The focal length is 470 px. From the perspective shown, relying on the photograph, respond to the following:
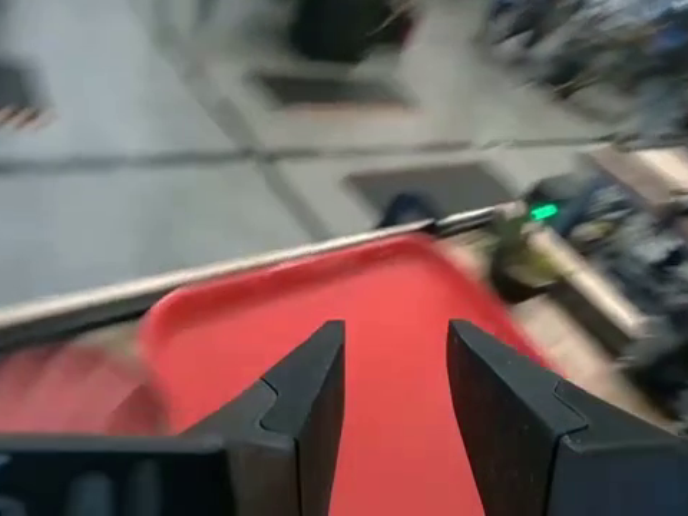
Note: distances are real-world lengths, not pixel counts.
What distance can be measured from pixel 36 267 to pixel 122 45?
168.1 cm

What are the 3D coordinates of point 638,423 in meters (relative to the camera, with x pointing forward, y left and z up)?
(0.060, -0.040, -0.022)

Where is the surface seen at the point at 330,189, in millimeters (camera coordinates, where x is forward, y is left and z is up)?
(2352, 67, 343)

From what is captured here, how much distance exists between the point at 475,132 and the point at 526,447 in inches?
159.34

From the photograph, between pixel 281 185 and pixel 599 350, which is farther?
pixel 281 185

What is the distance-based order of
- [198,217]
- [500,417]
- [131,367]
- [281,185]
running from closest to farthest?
[500,417] → [131,367] → [198,217] → [281,185]

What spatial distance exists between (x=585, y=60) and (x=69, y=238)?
17.724 ft

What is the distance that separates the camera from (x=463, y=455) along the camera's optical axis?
46.9 cm

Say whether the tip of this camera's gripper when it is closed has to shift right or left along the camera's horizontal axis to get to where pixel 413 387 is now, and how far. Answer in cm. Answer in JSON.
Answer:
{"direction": "right", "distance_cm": 6.3}

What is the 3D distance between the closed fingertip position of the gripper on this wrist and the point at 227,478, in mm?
76

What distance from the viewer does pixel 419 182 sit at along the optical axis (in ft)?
9.118

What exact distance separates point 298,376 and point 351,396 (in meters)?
0.411

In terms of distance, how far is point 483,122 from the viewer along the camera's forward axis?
4132mm

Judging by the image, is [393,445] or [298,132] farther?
[298,132]

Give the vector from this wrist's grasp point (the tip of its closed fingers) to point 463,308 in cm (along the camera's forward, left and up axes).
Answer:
(53.5, -15.4, -5.1)

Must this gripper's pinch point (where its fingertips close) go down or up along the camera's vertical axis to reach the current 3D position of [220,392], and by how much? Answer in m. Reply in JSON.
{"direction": "down", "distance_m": 0.100}

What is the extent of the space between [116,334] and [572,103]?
5.967 meters

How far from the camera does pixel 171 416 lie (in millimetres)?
366

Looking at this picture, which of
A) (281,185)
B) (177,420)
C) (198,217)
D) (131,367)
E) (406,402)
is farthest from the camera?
(281,185)

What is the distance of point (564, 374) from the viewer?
633 mm

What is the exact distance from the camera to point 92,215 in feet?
5.404

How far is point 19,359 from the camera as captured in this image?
0.374 metres

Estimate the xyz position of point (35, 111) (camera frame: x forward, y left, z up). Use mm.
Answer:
(1909, 1249, 595)

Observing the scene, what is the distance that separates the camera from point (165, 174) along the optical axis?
1.953 meters

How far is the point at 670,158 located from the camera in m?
1.935

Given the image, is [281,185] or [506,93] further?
[506,93]

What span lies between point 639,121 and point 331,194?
13.916ft
